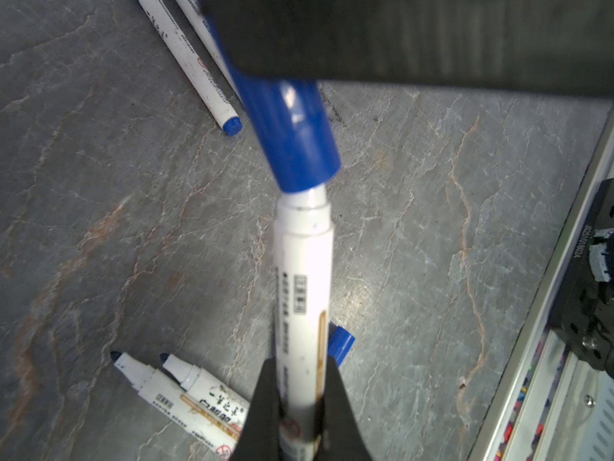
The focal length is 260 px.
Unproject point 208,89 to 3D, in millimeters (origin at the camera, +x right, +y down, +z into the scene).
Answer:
(-66, -87, 167)

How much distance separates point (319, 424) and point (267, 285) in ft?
0.367

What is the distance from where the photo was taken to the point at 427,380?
205 millimetres

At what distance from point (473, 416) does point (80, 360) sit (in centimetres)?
27.7

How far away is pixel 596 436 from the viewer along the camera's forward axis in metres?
0.255

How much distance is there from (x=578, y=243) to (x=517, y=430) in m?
0.189

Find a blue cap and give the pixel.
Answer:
(291, 135)

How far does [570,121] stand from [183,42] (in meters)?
0.418

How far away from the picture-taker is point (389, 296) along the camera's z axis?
20.4 cm

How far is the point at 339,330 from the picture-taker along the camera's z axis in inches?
7.02

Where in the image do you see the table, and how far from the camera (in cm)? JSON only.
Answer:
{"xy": [39, 200], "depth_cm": 13.8}

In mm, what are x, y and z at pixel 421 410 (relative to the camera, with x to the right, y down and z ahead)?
(84, 125, 200)

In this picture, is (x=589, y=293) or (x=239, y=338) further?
(x=589, y=293)

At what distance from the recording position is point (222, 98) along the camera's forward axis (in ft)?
0.551

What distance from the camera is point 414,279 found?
214mm

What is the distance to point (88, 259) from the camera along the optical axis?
143 millimetres

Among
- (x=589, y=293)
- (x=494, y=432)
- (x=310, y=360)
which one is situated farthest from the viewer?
(x=589, y=293)

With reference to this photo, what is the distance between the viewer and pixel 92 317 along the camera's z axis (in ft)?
0.458

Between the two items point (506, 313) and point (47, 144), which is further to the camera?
point (506, 313)

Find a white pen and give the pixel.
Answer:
(303, 259)
